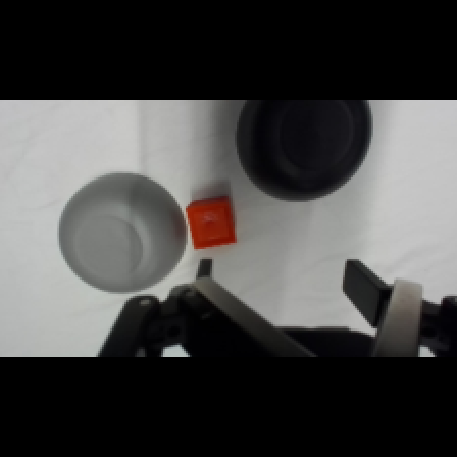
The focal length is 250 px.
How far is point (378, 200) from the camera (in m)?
0.358
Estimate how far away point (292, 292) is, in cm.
39.0
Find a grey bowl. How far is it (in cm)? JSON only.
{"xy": [123, 233], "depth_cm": 29.4}
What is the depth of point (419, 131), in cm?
33.7
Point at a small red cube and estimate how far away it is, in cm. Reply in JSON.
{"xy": [211, 223], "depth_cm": 30.9}
